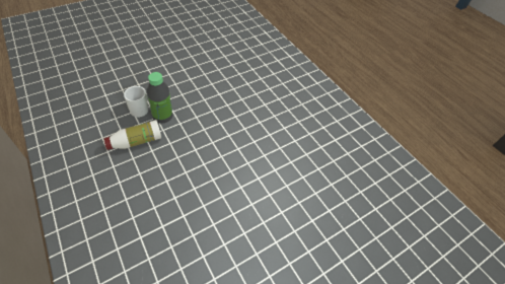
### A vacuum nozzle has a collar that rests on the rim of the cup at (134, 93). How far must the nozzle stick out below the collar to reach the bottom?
roughly 59 mm

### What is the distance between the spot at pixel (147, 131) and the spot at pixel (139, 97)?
roughly 130 mm

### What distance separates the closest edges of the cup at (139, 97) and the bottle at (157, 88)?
roughly 12 mm

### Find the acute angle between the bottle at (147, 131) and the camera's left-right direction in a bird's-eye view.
roughly 25°

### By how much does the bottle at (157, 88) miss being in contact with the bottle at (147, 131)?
roughly 15 mm

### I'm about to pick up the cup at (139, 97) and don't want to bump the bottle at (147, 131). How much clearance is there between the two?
roughly 48 mm

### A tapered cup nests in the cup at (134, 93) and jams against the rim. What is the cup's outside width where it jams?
roughly 47 mm

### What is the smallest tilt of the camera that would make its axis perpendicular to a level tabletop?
roughly 36°

